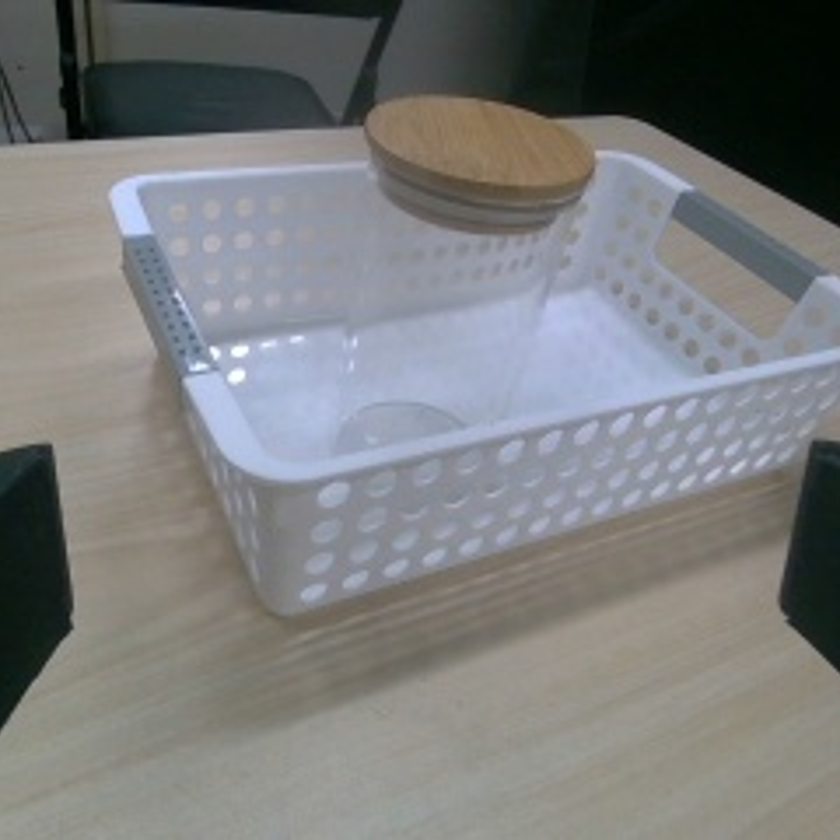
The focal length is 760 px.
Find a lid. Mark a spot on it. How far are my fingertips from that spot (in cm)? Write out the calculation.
Where the fingertips would meet: pixel (419, 463), depth ≈ 11.2 cm
Lid: pixel (488, 166), depth ≈ 20.3 cm
Ahead = object depth - fingertip depth = 20.3 - 11.2 = 9.1 cm
Right of the fingertips ≈ 2.7 cm
Down from the fingertips ≈ -7.4 cm
Straight-line distance = √(ahead² + right² + down²) = √(9.1² + 2.7² + (-7.4)²) = 12.0 cm
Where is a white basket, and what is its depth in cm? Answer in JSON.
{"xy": [673, 404], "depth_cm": 23.3}
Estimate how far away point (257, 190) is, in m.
0.31
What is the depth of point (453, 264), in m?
0.21
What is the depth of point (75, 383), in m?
0.31
